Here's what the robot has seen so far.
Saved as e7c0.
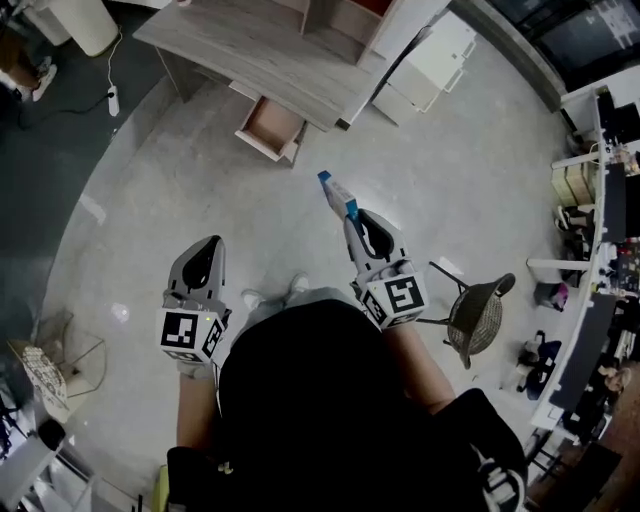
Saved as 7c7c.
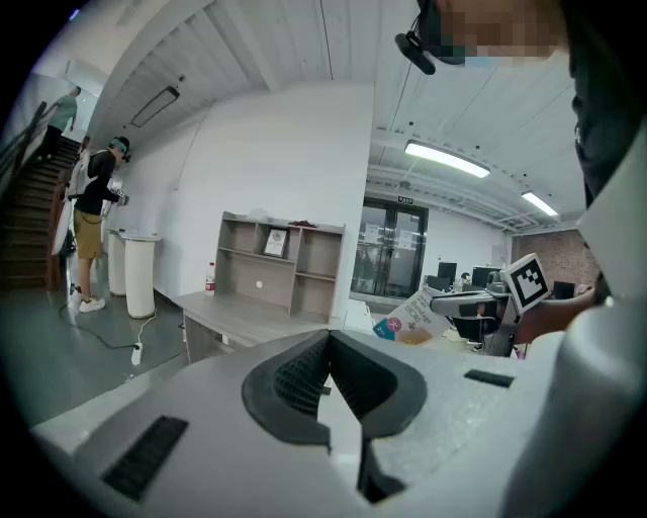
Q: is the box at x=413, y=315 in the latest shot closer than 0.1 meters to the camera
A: no
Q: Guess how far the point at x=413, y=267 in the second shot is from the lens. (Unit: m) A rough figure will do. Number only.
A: 3.6
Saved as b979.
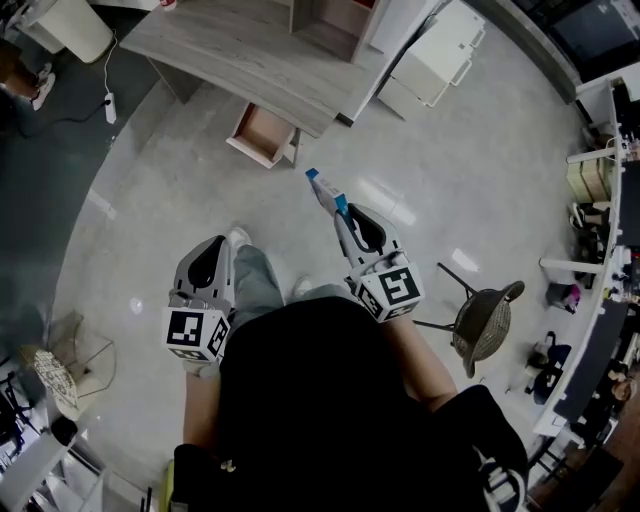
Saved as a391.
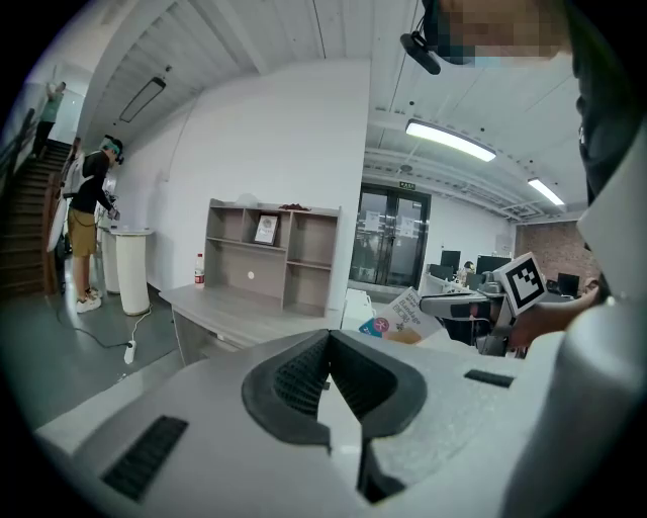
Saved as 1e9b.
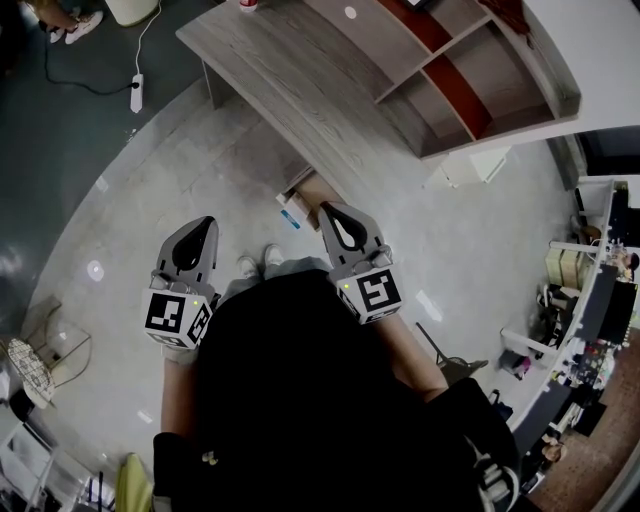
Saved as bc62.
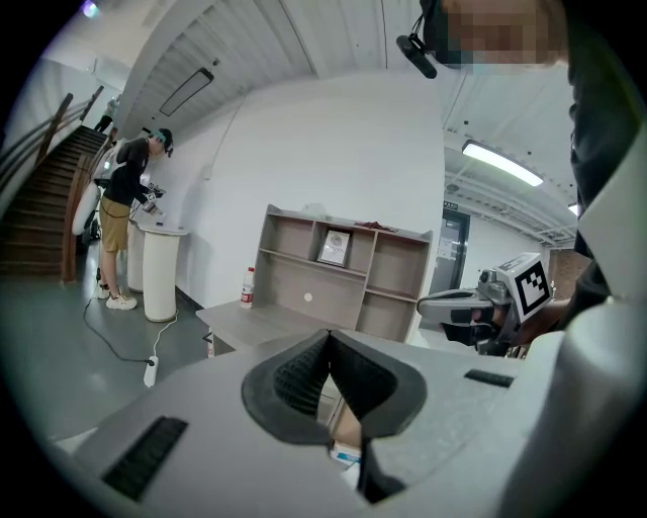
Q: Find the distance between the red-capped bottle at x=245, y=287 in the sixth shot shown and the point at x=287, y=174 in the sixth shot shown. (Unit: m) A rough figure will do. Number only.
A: 0.8
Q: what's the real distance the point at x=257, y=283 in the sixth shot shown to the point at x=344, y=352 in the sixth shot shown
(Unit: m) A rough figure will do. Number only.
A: 0.9
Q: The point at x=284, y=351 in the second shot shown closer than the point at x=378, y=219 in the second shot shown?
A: yes
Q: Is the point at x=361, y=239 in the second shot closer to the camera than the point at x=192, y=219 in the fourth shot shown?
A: no
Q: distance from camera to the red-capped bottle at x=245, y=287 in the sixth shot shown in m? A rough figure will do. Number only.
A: 0.8
